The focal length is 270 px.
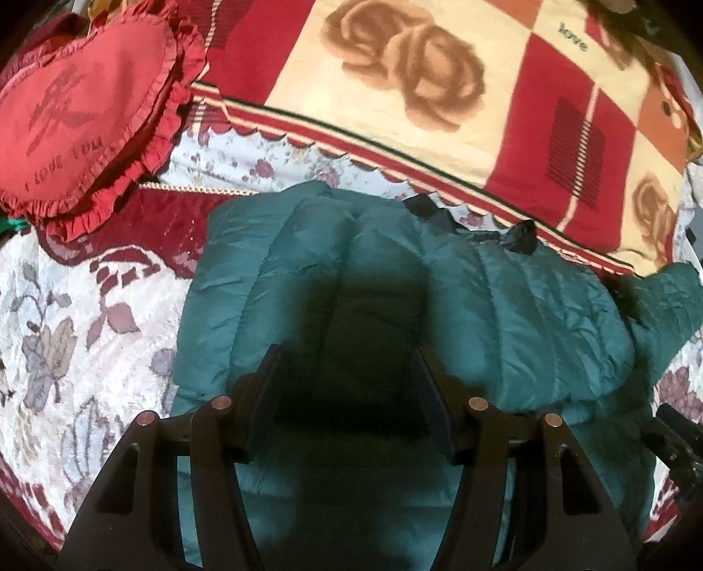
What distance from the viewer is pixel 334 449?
0.12 metres

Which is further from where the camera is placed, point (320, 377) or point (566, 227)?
point (566, 227)

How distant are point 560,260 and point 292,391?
12.79 inches

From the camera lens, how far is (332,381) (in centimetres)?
12.7

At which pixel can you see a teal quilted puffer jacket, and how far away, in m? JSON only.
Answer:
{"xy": [505, 308], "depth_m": 0.152}

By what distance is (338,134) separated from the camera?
26.0 cm

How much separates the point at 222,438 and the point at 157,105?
370 mm

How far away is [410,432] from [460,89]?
337 millimetres

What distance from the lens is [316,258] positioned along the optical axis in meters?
0.16

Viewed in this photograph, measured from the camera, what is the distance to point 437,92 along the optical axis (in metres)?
0.23

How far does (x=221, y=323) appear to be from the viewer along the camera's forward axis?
0.14 metres

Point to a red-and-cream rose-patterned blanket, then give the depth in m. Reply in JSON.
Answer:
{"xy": [440, 88], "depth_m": 0.233}

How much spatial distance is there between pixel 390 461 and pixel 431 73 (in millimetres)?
358

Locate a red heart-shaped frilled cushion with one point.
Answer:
[83, 119]

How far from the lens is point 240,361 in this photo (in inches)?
5.10

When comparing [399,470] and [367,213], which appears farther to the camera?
[367,213]

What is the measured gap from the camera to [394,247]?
17.3 centimetres

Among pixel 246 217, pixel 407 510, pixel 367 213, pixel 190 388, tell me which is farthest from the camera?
pixel 367 213

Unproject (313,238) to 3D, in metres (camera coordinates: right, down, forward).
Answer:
(-0.022, -0.031, 0.168)

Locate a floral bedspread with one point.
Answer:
(88, 334)

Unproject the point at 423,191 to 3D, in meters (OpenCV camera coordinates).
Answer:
(0.085, -0.110, 0.286)
